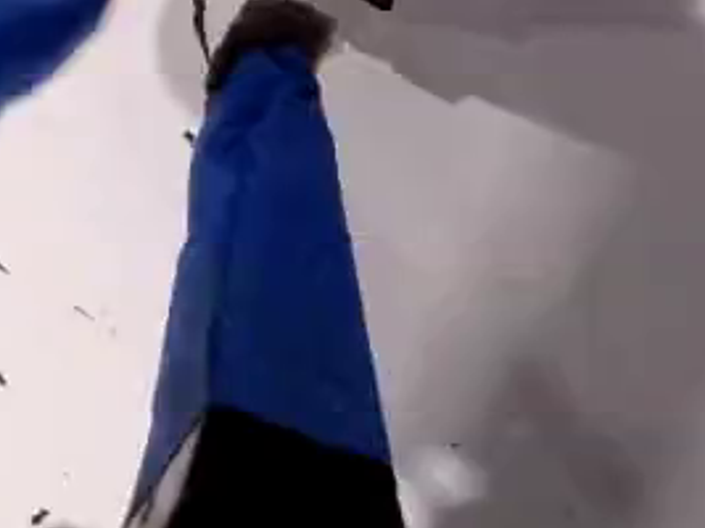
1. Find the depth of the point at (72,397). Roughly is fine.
around 9 in
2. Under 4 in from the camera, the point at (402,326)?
no
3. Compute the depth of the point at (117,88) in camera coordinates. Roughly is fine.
around 8 in
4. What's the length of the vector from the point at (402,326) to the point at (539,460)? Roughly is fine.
around 1 in
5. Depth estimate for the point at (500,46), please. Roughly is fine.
around 6 in
